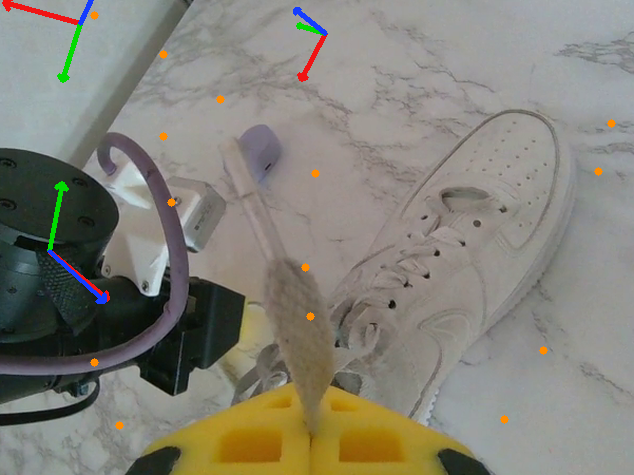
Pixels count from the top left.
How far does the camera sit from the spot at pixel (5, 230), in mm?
141mm
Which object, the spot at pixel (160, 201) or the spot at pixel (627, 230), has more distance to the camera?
the spot at pixel (627, 230)
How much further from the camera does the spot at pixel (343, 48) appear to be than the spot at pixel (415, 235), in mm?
210mm
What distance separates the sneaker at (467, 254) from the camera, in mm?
202mm
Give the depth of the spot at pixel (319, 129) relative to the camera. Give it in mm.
394mm
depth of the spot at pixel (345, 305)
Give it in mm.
183mm
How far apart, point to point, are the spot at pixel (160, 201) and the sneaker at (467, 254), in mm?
146mm
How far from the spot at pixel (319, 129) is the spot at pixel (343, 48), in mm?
102mm
